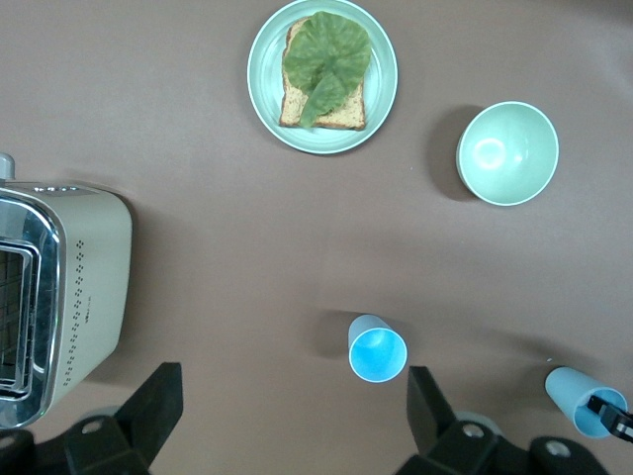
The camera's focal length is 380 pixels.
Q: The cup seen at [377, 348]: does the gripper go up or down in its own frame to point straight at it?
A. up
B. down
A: B
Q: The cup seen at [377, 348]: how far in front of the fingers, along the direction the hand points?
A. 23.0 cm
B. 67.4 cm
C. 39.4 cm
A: C
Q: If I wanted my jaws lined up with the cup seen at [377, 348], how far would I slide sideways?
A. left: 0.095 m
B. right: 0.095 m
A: B
